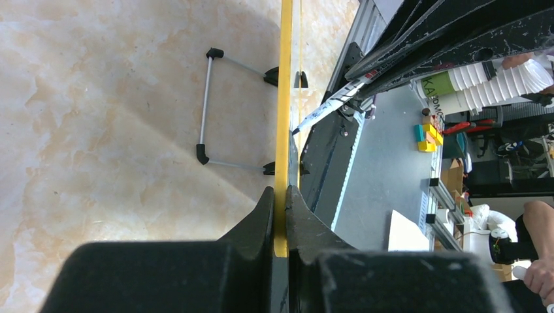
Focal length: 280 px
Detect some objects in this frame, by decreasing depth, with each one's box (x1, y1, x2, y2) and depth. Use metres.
1. cardboard box: [441, 160, 464, 194]; 1.002 m
2. yellow block: [418, 141, 436, 152]; 0.835 m
3. paper cup stack: [428, 59, 554, 115]; 0.724 m
4. white paper sheet: [388, 210, 430, 251]; 0.682 m

